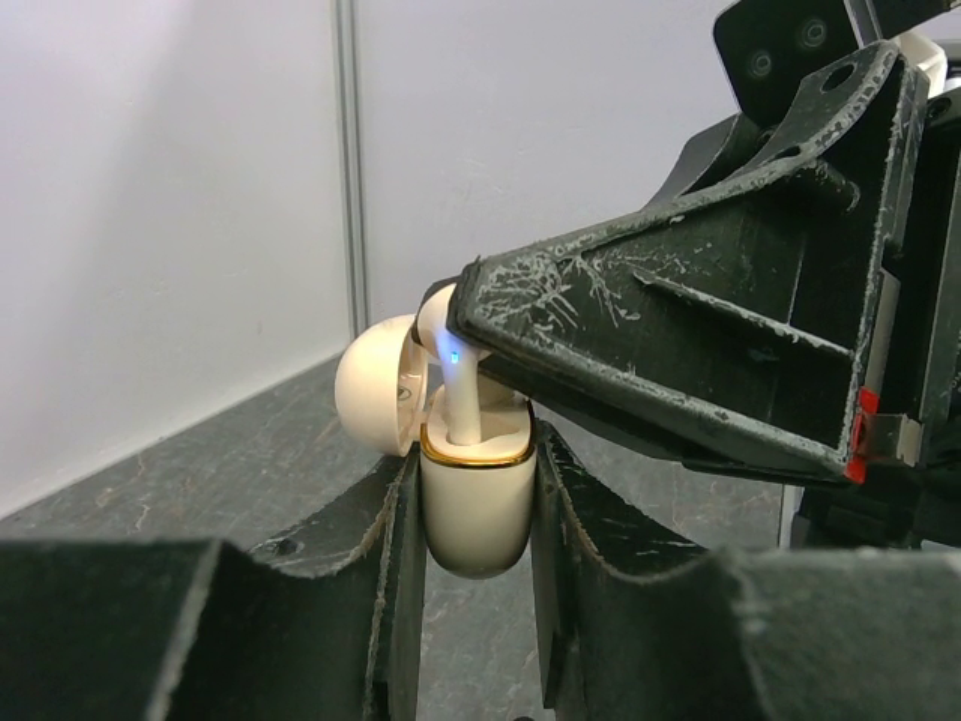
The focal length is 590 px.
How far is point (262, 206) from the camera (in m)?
0.844
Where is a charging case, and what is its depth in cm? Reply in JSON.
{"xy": [475, 487], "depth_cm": 10.6}
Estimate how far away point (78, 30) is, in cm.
59.4
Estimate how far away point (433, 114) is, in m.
0.890
